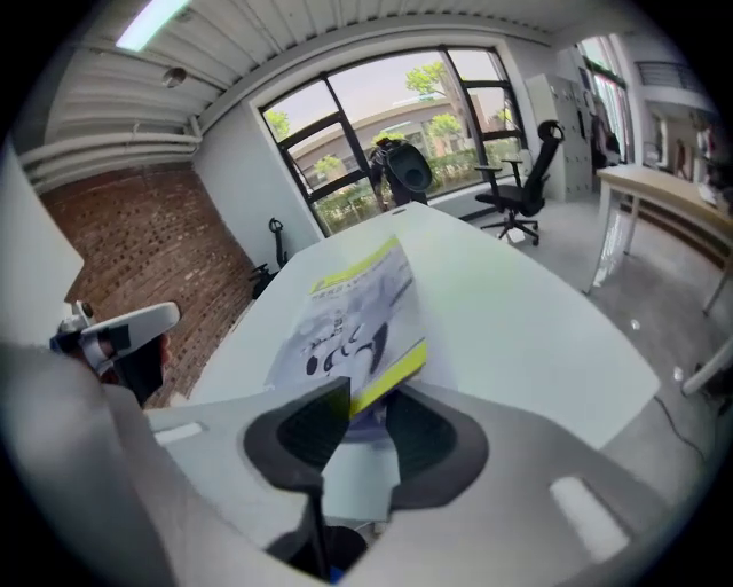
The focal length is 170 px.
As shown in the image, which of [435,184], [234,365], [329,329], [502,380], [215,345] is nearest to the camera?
[502,380]

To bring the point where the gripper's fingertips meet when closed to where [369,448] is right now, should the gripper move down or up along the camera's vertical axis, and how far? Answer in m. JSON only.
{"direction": "down", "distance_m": 0.057}

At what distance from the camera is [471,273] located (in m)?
0.200

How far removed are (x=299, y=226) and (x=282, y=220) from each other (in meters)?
0.249

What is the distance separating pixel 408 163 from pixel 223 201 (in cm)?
239.2

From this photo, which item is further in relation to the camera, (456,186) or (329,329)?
(456,186)

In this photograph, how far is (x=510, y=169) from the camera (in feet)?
6.444

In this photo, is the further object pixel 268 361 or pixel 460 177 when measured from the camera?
pixel 460 177

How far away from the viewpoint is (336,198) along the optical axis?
7.385 feet

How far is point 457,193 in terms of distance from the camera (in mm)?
2068

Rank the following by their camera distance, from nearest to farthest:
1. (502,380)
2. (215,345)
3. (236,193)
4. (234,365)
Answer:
(502,380) → (234,365) → (215,345) → (236,193)

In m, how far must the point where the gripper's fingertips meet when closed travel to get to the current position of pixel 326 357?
0.075

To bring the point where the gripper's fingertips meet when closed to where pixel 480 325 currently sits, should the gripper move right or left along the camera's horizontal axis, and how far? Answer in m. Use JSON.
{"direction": "right", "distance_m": 0.108}

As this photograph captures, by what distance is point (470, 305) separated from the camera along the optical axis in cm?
16.2

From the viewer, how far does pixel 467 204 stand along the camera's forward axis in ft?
6.727

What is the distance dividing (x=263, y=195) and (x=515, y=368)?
104.21 inches

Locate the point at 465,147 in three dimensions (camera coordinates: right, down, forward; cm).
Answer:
(141.0, -211.3, 186.2)

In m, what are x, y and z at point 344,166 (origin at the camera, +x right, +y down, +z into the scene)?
(-0.320, -1.705, 2.020)

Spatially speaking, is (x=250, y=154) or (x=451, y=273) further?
(x=250, y=154)

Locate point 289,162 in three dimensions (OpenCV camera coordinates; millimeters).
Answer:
(-1059, -1765, 1885)

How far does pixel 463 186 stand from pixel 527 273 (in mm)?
2864

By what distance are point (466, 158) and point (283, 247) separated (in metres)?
2.964

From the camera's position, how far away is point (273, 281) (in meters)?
0.573

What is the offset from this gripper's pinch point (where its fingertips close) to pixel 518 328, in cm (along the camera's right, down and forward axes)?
(13.5, -2.3, 1.3)

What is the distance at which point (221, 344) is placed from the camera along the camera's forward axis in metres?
1.513

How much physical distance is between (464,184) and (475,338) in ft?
9.755

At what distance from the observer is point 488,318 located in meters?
0.141
